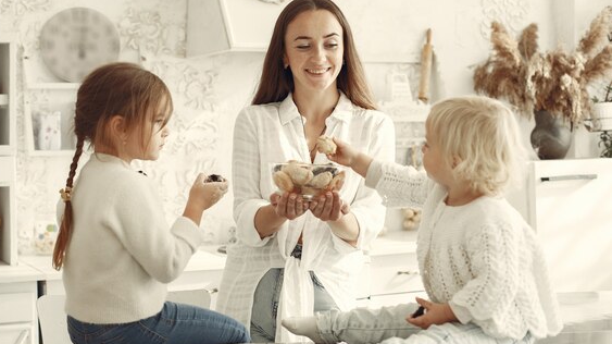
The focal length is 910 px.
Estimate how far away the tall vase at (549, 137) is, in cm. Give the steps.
Endpoints: (546, 110), (546, 159)
Actual size ≈ 25.3 cm
Apparent size = 159 - 110 = 49 px
Distance = focal length * actual size / apparent size = 910 * 25.3 / 49 = 469.9 cm
